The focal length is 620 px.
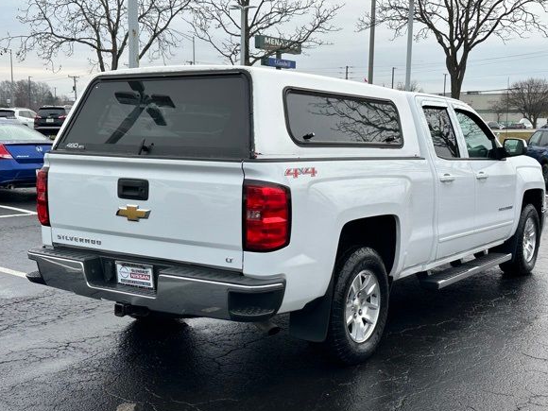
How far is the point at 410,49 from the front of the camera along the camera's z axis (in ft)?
78.4

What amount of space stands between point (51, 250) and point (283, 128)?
191cm

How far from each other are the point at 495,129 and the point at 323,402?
48315mm

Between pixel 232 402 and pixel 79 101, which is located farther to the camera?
pixel 79 101

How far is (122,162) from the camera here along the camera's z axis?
13.2 ft

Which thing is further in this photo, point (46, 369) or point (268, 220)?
point (46, 369)

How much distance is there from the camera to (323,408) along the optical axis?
378 cm

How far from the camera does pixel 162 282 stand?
147 inches

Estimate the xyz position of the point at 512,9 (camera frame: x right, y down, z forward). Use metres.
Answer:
(8.48, -6.96, 21.93)

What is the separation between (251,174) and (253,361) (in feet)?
5.38

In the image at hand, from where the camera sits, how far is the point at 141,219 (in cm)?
392

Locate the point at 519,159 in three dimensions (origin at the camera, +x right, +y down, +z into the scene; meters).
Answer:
(2.76, -0.52, 6.96)

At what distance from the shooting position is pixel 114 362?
4.48m

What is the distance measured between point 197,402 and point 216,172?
4.68ft

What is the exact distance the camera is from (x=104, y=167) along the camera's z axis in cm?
410

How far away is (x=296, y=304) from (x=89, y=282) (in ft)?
4.52

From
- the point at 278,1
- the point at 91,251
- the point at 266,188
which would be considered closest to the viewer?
the point at 266,188

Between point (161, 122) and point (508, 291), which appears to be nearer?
point (161, 122)

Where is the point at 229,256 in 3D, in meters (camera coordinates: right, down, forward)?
(-0.26, 0.30, 3.64)

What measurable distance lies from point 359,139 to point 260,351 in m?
1.77

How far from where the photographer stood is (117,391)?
3995 millimetres

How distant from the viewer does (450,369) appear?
4.40 m

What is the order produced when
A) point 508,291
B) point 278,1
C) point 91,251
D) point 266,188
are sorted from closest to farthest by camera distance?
1. point 266,188
2. point 91,251
3. point 508,291
4. point 278,1
